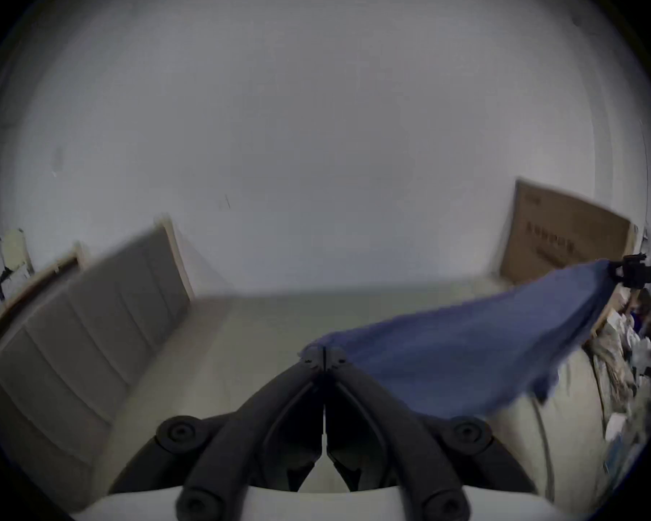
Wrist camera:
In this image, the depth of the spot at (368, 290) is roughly 0.773 meters.
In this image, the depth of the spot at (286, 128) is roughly 0.555 meters.
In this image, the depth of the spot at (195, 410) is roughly 0.332 meters.
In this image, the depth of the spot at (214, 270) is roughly 0.760 meters.
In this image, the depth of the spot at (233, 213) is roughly 0.667 meters.
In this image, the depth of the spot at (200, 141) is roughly 0.550 meters.
